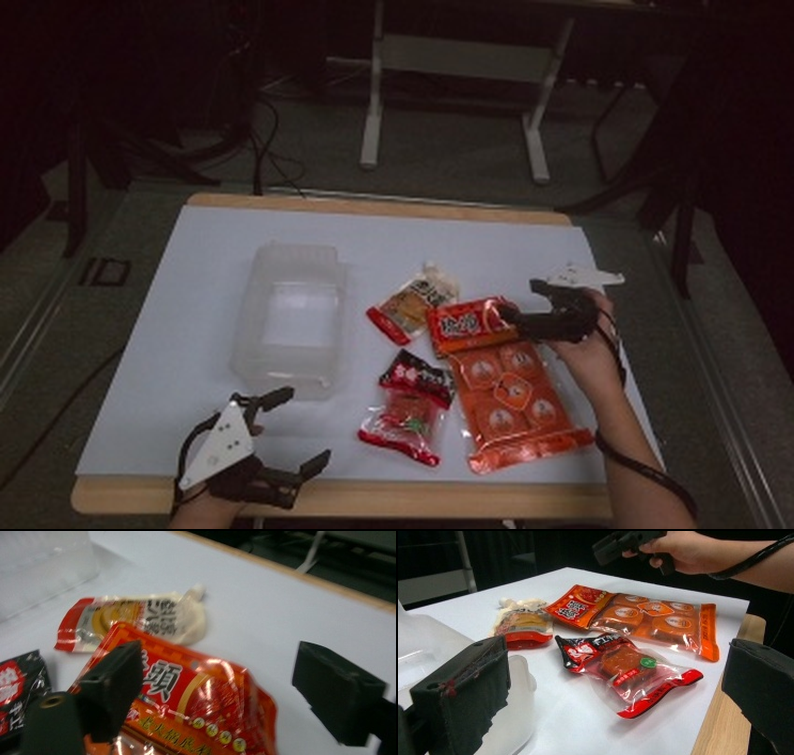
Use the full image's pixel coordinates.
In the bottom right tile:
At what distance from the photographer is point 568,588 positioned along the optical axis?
0.55 meters

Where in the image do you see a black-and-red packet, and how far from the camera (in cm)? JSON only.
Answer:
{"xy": [624, 668], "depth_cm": 24.1}

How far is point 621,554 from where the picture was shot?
361 millimetres

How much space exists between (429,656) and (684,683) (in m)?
0.30

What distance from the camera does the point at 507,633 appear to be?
0.32 meters

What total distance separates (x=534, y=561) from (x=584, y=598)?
4.803 feet

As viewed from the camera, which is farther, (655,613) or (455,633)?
(655,613)

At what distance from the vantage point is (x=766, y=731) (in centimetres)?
7.6

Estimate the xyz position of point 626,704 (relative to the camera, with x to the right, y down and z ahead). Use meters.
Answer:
(0.028, 0.056, 0.214)

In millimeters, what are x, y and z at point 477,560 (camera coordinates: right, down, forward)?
(-1113, -778, 2146)

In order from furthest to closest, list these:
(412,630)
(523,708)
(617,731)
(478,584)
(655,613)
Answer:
(478,584) > (655,613) > (412,630) > (617,731) > (523,708)

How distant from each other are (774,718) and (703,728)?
0.17m

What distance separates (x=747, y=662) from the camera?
0.08 metres

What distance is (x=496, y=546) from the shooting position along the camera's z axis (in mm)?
2221

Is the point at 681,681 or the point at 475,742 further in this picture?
the point at 681,681

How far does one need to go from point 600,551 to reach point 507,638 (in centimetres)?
19.6

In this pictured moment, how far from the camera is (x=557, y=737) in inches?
7.67

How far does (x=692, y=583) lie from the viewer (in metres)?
1.05
